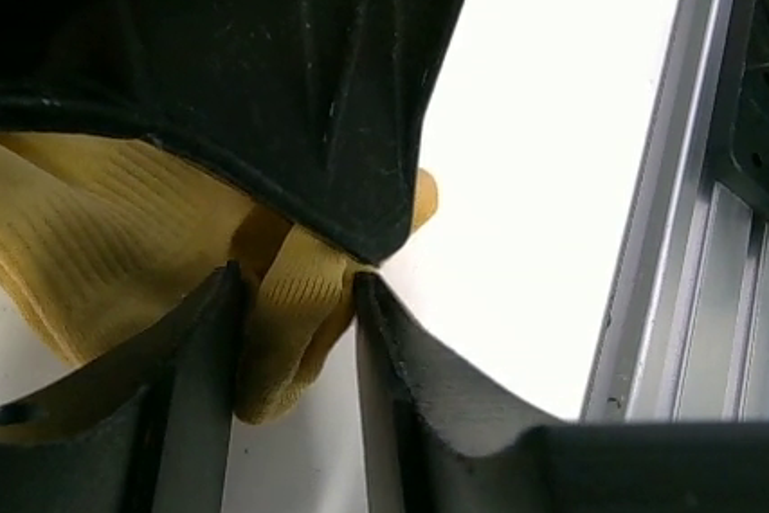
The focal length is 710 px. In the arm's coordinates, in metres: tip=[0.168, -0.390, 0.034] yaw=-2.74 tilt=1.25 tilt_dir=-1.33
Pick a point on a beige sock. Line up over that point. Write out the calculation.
Beige sock: at (98, 231)
Spot straight below the gripper: (297, 284)
Error right in the picture ~ -0.040 m
Error up in the picture ~ 0.007 m
Picture right, in the arm's axes = (cos(yaw), sin(yaw)) = (cos(-2.74), sin(-2.74)) = (-0.920, -0.391)
Picture up, in the arm's axes = (-sin(yaw), cos(yaw)) = (0.391, -0.920)
Move = error right * picture right + error up * picture up = -0.040 * (-0.920, -0.391) + 0.007 * (0.391, -0.920) = (0.040, 0.009) m
Goal = tip + move = (0.168, -0.390) + (0.040, 0.009) = (0.208, -0.381) m
Length of the move = sqrt(0.040**2 + 0.009**2) = 0.041 m
Lined up before the move (within 0.02 m)? 0.041 >= 0.02, so no
